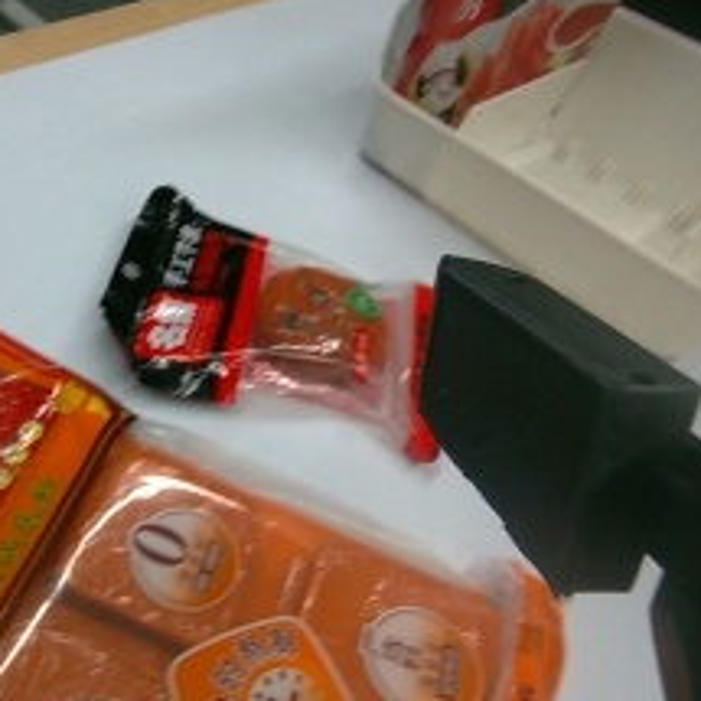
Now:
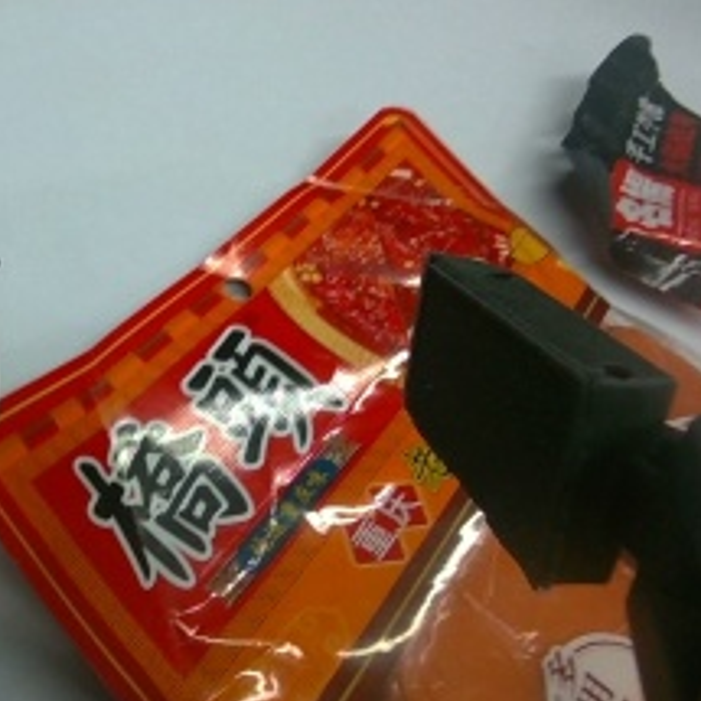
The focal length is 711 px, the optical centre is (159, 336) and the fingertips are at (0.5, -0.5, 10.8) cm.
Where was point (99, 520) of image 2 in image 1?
out of view
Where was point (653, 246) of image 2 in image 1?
[170, 365]
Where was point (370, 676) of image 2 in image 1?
out of view
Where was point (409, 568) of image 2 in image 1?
out of view
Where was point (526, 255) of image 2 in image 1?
[67, 407]
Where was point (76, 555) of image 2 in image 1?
out of view
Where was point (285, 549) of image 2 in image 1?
out of view
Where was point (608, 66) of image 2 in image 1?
[143, 216]
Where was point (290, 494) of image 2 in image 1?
out of view
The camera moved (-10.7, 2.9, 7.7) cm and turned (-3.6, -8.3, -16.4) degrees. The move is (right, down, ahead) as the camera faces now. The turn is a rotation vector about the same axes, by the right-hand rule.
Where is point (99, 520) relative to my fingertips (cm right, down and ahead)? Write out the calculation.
Same point in image 1: out of view, so can't triangulate
Depth ≈ 13.8 cm
Right of the camera = (x - centre x) * depth / focal length = (99 - 159) * 13.8 / 711 = -1.2 cm
Down from the camera = (y - centre y) * depth / focal length = (520 - 336) * 13.8 / 711 = 3.6 cm
From the fingertips = (right, down, depth) - fingertips = (-1.2, 3.6, 13.8) - (0.5, -0.5, 10.8) = (-1.7, 4.1, 3.0) cm
If I closed now, would that point be between the fingertips? no
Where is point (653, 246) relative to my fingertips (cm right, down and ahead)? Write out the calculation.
Same point in image 1: (170, 365)
Lens distortion: small
Corrected for the turn = (170, 365) rotated by (3.6, 8.3, 16.4) degrees = (270, 338)
Disparity in x = 270 - 653 = -383 px
Pixels from centre = 270 - 159 = 111 px
Depth = (focal length * move right - pixels from centre * move ahead) / disparity = (711 * (-10.7) - 111 * 7.7) / (-383) = (-7607.7 - 854.7) / (-383) = -8462.4 / (-383) = 22.1 cm
Right of the camera ≈ 15.5 cm
Down from the camera ≈ -2.9 cm
From the fingertips = (right, down, depth) - fingertips = (15.5, -2.9, 22.1) - (0.5, -0.5, 10.8) = (15.0, -2.4, 11.3) cm
If I closed now, would that point be between the fingertips? no
